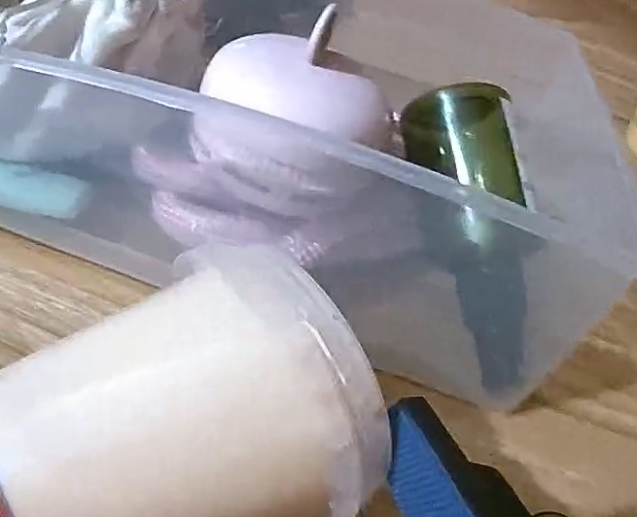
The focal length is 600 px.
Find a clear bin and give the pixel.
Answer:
(562,229)

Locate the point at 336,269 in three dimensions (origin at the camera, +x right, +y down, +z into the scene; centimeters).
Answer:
(0.5, 0.3, 16.0)

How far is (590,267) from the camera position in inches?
5.31

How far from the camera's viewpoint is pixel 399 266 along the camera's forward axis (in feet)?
0.501

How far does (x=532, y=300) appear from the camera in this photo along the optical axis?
0.487 ft

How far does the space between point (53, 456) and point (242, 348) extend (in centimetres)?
3.7

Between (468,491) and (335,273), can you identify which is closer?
(468,491)

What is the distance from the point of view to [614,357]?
215mm

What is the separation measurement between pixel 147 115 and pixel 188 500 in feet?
0.293

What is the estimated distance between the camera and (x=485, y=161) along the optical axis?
0.179 metres

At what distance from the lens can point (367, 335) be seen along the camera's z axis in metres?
0.177

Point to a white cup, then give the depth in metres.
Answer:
(183, 433), 0.095 metres

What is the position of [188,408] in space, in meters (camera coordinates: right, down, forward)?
(-0.021, 0.025, 0.097)

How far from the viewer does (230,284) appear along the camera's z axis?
0.114 metres

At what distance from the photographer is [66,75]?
13.4 centimetres

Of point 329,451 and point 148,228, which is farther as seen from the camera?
point 148,228

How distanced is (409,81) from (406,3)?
1.54 inches

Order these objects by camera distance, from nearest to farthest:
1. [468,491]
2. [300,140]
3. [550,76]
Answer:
[468,491]
[300,140]
[550,76]

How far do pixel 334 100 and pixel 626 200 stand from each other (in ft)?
0.289
